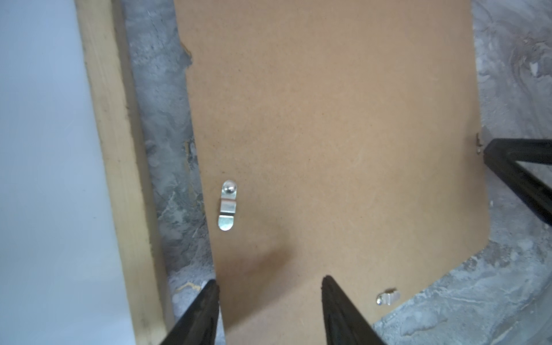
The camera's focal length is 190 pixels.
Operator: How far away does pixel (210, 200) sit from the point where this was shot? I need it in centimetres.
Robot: 10.8 cm.
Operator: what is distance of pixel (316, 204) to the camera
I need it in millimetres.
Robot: 128 mm.
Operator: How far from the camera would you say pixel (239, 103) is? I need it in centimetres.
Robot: 11.1 cm.
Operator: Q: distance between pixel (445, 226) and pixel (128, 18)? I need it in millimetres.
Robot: 288 mm.
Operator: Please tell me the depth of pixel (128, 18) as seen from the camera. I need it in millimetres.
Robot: 111 mm.
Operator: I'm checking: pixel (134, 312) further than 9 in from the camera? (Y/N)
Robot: N.
